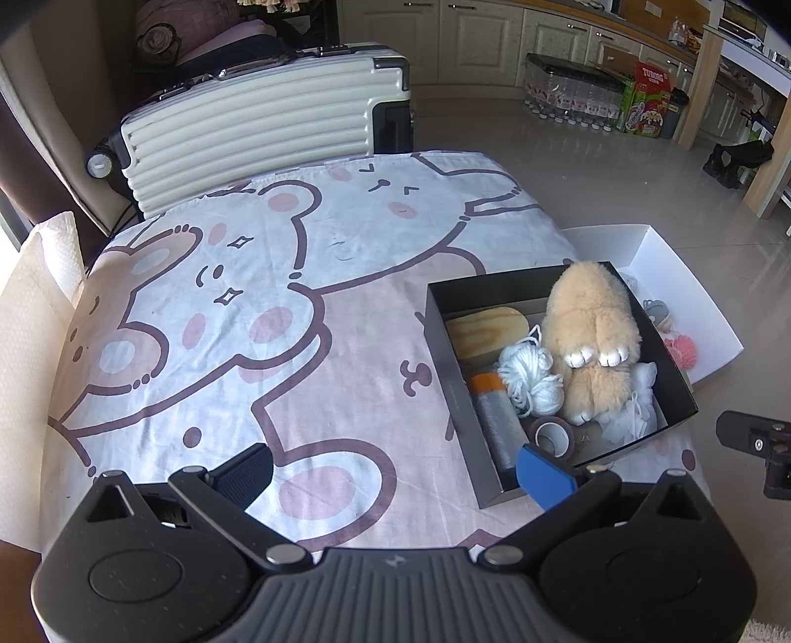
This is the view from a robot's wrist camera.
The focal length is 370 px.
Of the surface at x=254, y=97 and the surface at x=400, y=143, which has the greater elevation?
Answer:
surface at x=254, y=97
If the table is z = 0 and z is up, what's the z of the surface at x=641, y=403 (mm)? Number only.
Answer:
36
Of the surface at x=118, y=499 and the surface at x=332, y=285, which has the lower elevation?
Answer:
surface at x=332, y=285
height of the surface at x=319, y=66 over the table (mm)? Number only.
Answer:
177
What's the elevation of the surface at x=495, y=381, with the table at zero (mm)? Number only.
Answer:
43
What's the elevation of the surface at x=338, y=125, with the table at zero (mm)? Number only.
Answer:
71
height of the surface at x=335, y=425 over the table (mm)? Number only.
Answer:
0
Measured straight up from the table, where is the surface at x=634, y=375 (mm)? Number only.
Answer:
40
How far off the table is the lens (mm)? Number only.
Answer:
292
